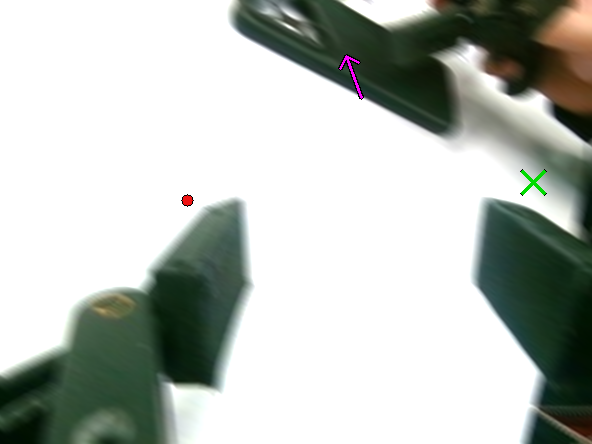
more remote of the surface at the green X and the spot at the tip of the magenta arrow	The surface at the green X
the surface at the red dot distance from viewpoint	17.0 cm
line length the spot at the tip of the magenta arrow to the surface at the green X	17.5 cm
